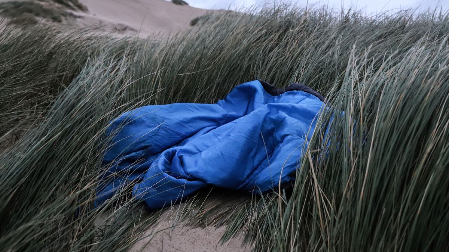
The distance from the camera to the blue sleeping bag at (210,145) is 2.8 meters.
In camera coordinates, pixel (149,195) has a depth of 2.6 meters.
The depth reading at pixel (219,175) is 2.6 meters.
